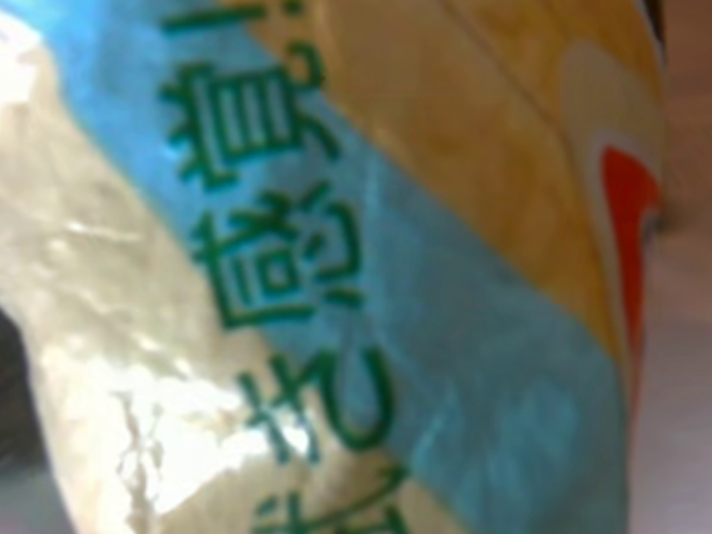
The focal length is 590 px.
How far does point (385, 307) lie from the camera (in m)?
0.062

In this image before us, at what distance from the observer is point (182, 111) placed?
64 millimetres

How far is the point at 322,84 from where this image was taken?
6.3 cm

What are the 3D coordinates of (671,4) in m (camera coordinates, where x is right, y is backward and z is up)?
(0.126, -0.222, 0.105)

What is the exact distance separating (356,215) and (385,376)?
0.017 metres

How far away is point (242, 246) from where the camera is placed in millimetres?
63

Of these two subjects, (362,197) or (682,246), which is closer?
(362,197)

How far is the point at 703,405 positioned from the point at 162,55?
0.223 meters

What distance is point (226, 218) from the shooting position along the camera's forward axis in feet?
0.206

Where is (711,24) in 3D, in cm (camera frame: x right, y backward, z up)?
(13.5, -20.9, 9.3)

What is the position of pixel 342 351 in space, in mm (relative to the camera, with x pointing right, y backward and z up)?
(-1, -61, -9)

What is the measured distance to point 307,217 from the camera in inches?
2.45

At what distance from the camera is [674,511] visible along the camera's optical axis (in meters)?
0.217

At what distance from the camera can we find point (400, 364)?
0.202ft

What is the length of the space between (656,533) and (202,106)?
0.801 feet

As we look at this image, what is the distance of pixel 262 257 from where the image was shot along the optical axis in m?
0.062

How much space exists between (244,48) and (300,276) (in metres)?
0.025

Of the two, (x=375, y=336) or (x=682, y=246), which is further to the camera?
(x=682, y=246)

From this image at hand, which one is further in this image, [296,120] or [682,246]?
[682,246]

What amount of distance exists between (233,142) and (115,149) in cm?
1.3
